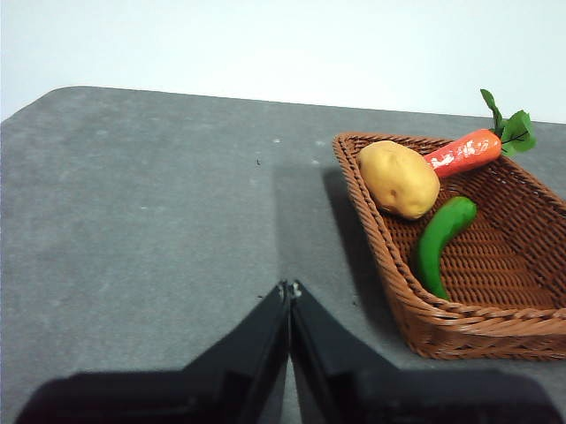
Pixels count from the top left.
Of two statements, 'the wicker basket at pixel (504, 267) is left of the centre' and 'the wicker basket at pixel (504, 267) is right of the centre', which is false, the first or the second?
the first
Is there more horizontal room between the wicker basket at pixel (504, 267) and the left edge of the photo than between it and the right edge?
yes
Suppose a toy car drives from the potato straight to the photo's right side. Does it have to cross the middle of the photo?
no
